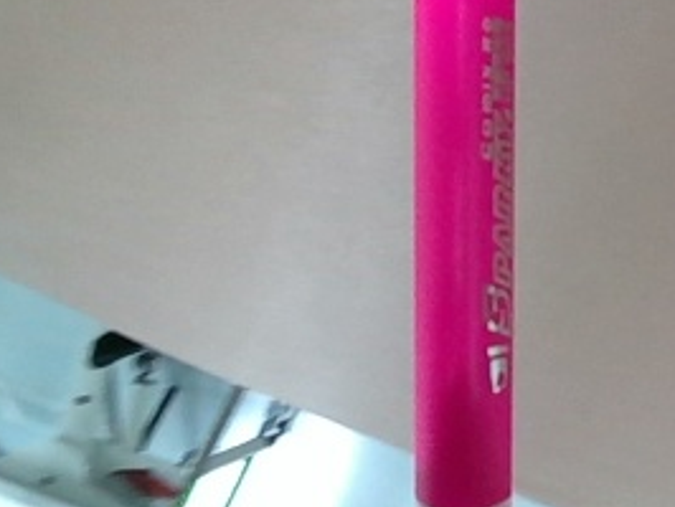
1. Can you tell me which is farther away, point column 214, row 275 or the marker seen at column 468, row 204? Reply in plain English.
The more distant is point column 214, row 275.
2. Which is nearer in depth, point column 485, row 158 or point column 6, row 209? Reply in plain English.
Point column 485, row 158 sits closer.
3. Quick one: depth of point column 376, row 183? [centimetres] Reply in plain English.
46.6 centimeters.
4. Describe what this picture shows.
A slim cylindrical object with lettering along its side stands out against a plain surface, with blurry equipment in the lower left corner.
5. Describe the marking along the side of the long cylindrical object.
Silvery printed lettering and a small logo
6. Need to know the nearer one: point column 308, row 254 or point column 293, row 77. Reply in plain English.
The nearer one is point column 293, row 77.
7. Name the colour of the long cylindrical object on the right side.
It is bright pink.
